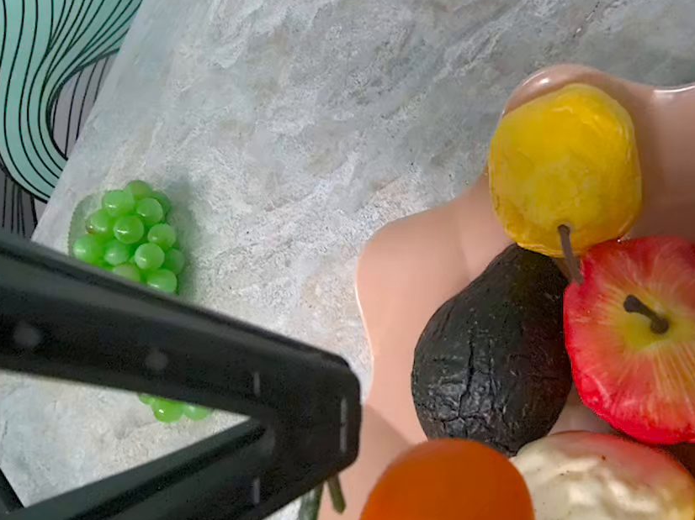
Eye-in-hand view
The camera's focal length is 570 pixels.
[request] For a two-finger grasp, how wide is the wrinkled lemon at column 562, row 160, in inches? Round it.
[reply] Close to 2 inches.
